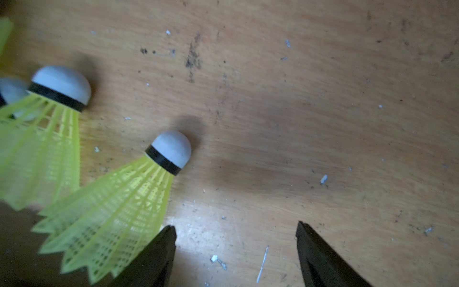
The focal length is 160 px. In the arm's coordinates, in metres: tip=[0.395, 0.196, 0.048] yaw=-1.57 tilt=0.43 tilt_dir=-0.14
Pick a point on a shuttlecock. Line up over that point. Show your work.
Shuttlecock: at (58, 82)
Where the gripper would land: (228, 206)
Offset right in the image ≈ -0.108 m
Offset up in the image ≈ 0.084 m
Image right, in the arm's axes = (cos(yaw), sin(yaw)) = (cos(-1.57), sin(-1.57)) = (0.001, -1.000)
Image up, in the arm's axes = (-sin(yaw), cos(yaw)) = (1.000, 0.001)
Move = offset right × image right + offset up × image up = -0.108 × (0.001, -1.000) + 0.084 × (1.000, 0.001) = (0.084, 0.108) m
Goal = tip + move = (0.395, 0.196) + (0.084, 0.108) = (0.479, 0.304) m
Distance to move = √(0.084² + 0.108²) = 0.137 m
Lined up already (within 0.02 m)? 0.137 ≥ 0.02, so no
